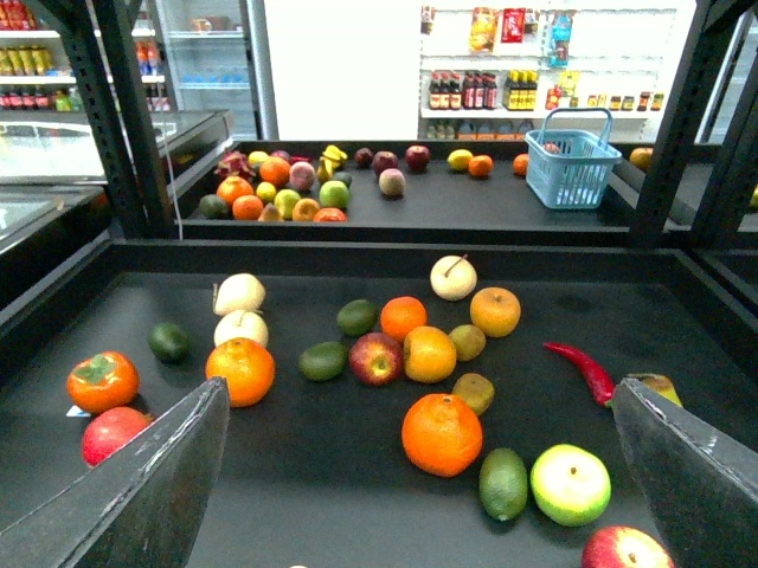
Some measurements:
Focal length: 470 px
Prompt: If you edit the photo so the large orange located at (441, 433) and the red chilli trade places, would the red chilli then be on the left or right of the large orange located at (441, 433)?
Response: left

Prompt: If a detector's box for the large orange located at (441, 433) landed squarely on the red chilli, is the box displaced to the left or right of where it belongs?
Response: right

Prompt: After spinning the image half a turn, is the blue basket located at (571, 167) on the left-hand side?
Response: yes

